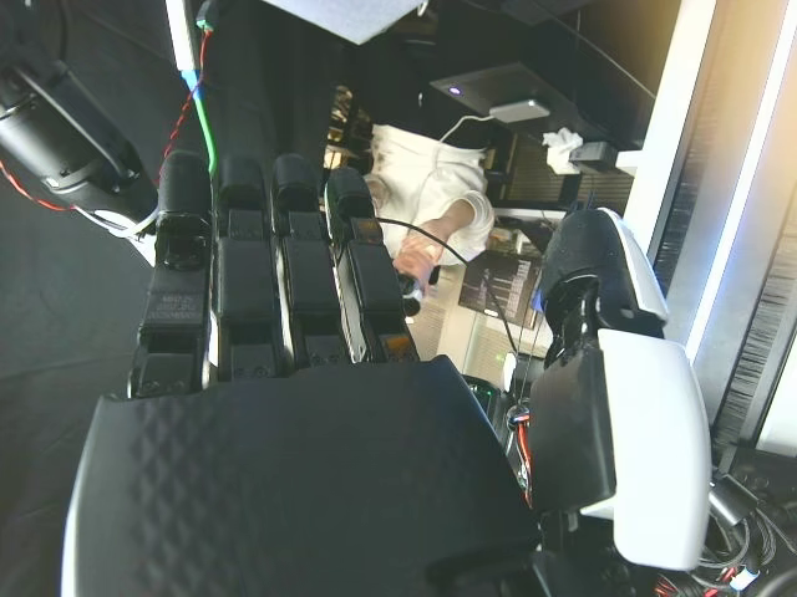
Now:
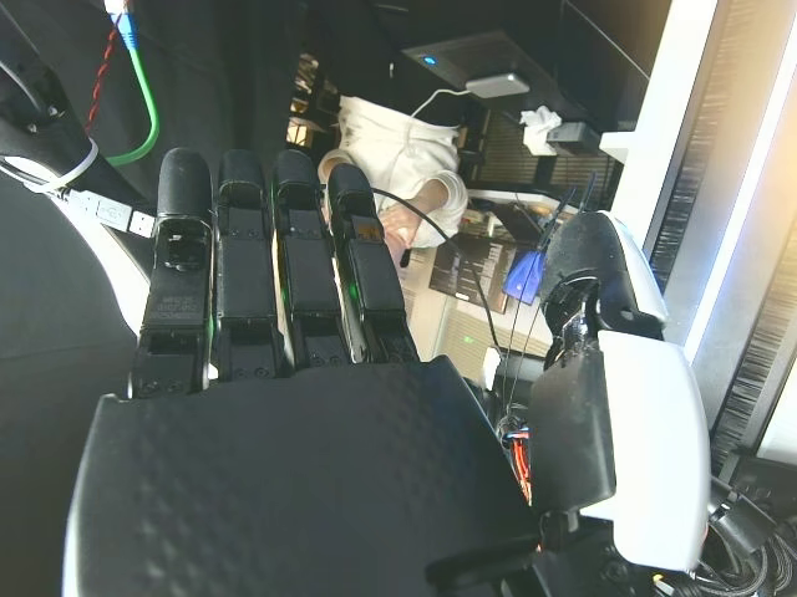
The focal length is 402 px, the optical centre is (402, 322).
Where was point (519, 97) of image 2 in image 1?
[541, 120]
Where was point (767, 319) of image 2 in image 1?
[761, 319]
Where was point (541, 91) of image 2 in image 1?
[561, 114]
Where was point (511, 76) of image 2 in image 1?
[531, 102]
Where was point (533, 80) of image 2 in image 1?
[553, 104]
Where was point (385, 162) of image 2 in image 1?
[415, 184]
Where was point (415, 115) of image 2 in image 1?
[443, 140]
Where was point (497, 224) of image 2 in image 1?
[525, 241]
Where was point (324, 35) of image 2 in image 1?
[358, 69]
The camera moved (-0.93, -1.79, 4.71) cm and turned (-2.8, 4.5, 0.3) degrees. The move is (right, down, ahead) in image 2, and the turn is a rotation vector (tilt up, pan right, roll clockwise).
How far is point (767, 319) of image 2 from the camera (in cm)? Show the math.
Same point in image 1: (761, 319)
Lens distortion: too large to triangulate
Depth ≈ 30.5 cm
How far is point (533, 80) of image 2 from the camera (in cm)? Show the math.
Same point in image 1: (553, 104)
Lens distortion: too large to triangulate
Depth ≈ 75.3 cm
